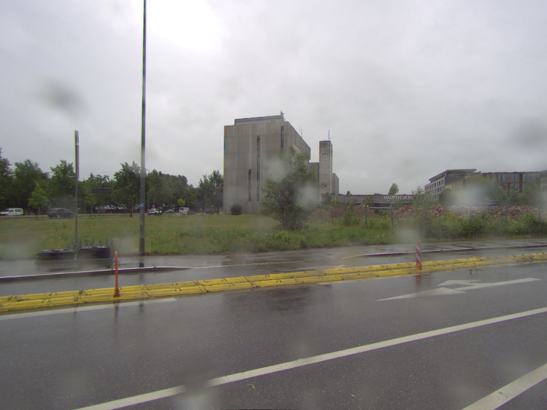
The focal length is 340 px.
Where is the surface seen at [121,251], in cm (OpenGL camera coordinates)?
(-472, -140, -1033)

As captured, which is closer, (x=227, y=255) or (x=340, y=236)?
(x=227, y=255)

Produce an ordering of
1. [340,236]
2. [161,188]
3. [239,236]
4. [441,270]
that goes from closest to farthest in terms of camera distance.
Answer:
1. [441,270]
2. [239,236]
3. [340,236]
4. [161,188]

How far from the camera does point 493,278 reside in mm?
7367

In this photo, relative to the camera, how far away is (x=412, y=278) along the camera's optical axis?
8.78m

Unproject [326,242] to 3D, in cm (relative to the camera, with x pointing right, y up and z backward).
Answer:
(220, -151, -1410)

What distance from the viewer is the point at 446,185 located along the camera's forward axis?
76192 millimetres

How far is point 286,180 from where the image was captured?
2120cm

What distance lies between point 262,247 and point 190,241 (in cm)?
270

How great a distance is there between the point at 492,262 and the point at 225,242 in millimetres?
8656

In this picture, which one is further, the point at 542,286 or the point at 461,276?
the point at 542,286

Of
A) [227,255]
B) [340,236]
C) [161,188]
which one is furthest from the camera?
[161,188]

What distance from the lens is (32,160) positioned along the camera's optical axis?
233ft

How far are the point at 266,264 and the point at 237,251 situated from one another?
152cm

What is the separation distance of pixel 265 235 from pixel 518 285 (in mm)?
9509

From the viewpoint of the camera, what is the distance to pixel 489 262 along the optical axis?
34.4 feet

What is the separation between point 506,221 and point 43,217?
45245mm

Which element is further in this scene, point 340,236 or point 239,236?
point 340,236

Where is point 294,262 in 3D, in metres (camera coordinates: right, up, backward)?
(0.84, -2.22, -13.44)

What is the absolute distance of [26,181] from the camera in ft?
231

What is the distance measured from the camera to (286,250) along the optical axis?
42.2ft

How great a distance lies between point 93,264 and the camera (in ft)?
30.2

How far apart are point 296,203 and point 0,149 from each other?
70.6 m
